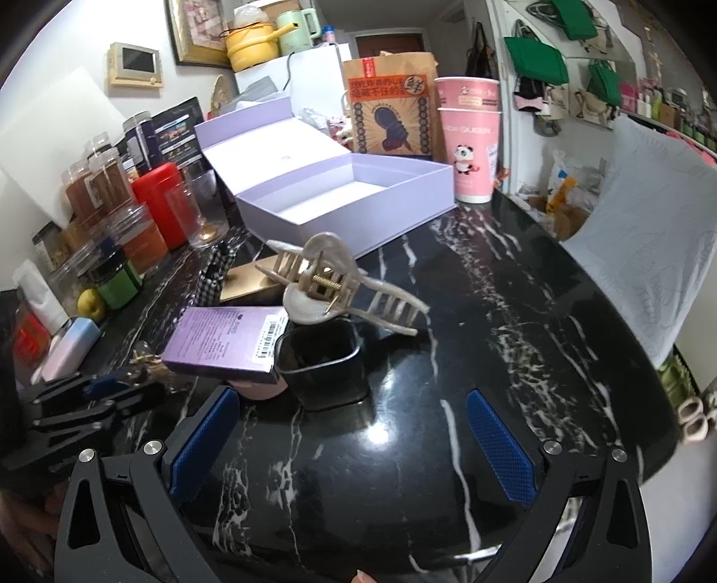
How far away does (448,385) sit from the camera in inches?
6.08

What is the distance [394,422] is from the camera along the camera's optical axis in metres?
0.144

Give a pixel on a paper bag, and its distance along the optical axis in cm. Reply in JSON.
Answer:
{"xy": [390, 112], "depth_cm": 36.9}

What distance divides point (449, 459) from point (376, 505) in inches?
1.74

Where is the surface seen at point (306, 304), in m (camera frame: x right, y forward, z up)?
(-0.026, 0.153, 0.001)

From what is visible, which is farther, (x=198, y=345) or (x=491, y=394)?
(x=198, y=345)

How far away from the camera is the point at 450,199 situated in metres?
0.323

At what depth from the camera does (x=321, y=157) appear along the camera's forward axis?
1.392 feet

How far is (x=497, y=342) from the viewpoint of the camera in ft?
0.556

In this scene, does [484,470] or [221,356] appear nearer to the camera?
[484,470]

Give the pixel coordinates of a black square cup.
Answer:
(321, 363)

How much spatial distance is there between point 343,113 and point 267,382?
46.66 inches

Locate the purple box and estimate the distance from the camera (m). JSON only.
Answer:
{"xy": [224, 341], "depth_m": 0.158}

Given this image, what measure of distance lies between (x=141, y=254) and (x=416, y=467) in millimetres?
449

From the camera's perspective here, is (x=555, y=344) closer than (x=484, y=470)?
No

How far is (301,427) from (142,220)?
0.396 meters

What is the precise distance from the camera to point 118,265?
0.284 meters

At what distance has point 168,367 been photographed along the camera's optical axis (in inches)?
6.06

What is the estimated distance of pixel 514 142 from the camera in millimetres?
1475

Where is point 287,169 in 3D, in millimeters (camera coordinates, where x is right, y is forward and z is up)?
(-107, 400, 221)

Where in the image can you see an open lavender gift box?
(350,197)
